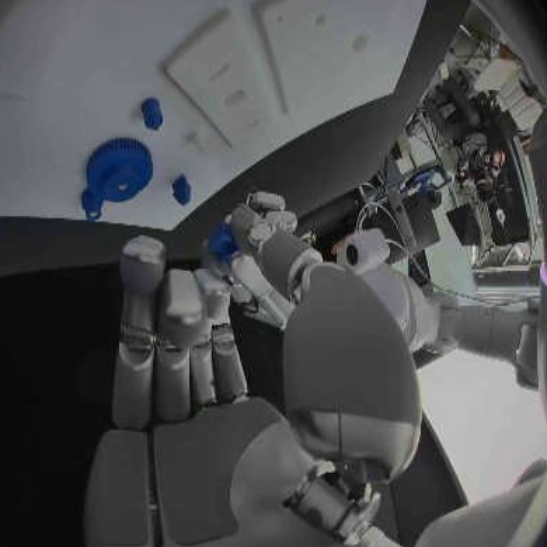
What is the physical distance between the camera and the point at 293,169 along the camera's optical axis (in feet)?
1.05

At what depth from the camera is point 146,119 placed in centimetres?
9.6

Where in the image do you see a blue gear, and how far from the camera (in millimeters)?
(112, 171), 109 millimeters

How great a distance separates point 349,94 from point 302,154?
0.12m

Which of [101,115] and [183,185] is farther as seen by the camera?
[183,185]

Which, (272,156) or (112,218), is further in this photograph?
(272,156)

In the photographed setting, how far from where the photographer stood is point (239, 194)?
1.053 ft

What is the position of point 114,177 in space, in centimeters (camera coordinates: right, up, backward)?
(-12.5, 6.6, -11.1)

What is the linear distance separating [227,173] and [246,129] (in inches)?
2.87

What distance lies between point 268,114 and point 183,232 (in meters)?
0.25

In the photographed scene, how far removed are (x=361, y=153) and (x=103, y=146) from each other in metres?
0.43

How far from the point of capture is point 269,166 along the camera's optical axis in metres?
0.28

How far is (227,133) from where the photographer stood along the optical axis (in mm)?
166

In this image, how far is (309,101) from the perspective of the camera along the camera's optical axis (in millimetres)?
175

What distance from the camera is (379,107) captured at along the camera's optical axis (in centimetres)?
22.2

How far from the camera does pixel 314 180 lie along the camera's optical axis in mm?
410

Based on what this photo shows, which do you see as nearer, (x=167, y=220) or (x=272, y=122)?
(x=272, y=122)

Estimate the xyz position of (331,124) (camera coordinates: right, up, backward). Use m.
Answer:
(0.085, 0.167, -0.232)
